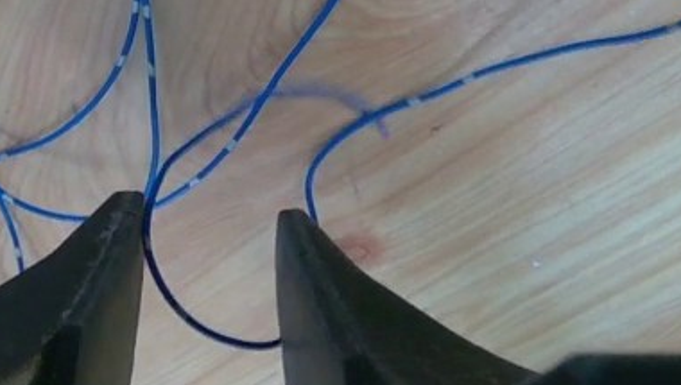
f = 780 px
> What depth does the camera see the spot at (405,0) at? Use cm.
15.6 centimeters.
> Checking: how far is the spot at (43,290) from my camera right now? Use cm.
9.3 centimeters.
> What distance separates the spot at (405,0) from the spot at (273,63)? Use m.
0.031 meters.
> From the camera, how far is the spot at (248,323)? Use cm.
21.9 centimeters.
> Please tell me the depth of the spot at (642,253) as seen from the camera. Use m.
0.196 meters.
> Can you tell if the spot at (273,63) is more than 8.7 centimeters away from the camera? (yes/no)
Yes.
